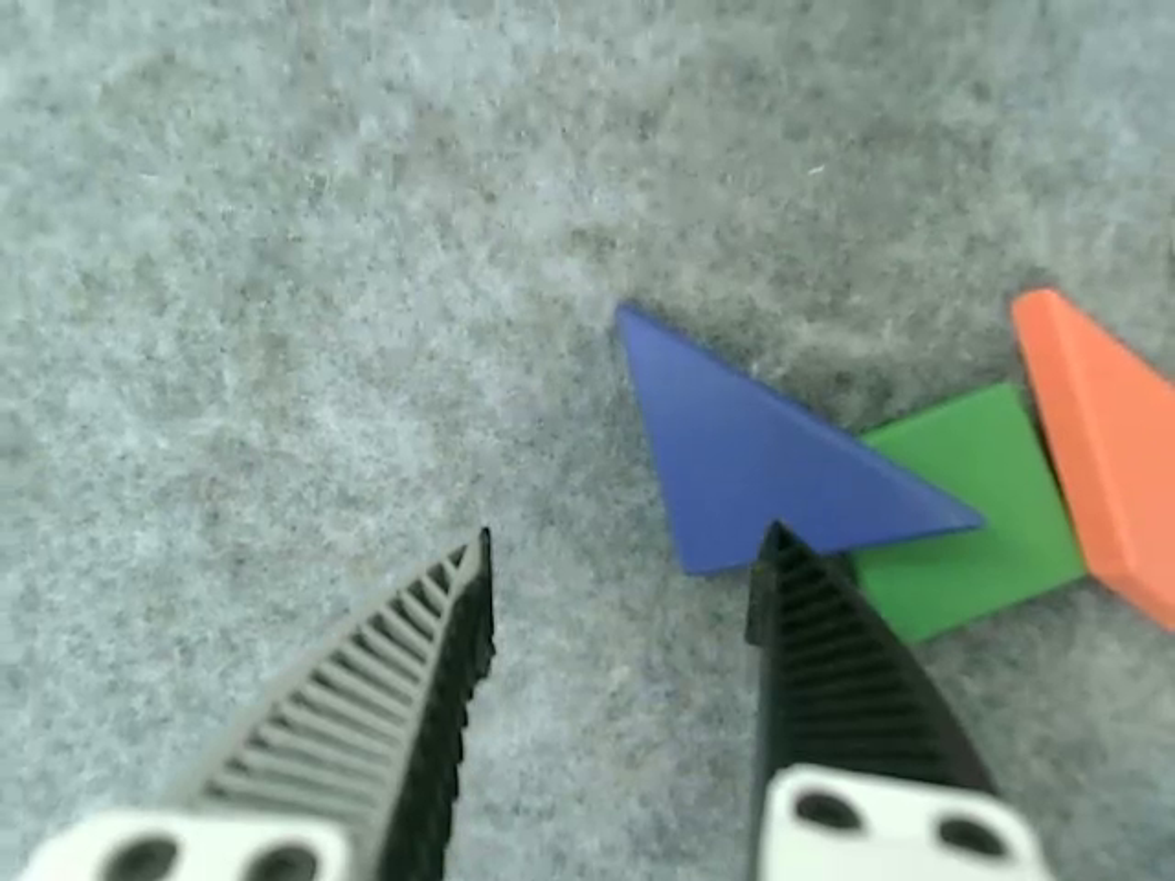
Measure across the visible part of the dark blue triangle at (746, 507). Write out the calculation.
Real span ~ 3.1 cm
Edges: (708, 571), (804, 410)
Span in the image = sqrt((804 - 708)**2 + (571 - 410)**2) = 187 px
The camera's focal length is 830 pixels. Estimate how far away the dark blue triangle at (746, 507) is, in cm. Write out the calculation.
Distance = focal length * real span / span in the image = 830 * 3.1 / 187 = 13.8 cm
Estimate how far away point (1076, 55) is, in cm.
14.9
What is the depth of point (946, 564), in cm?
13.9
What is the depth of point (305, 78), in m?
0.15
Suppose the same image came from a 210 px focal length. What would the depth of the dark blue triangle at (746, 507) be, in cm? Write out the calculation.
Distance = focal length * real span / span in the image = 210 * 3.1 / 187 = 3.5 cm
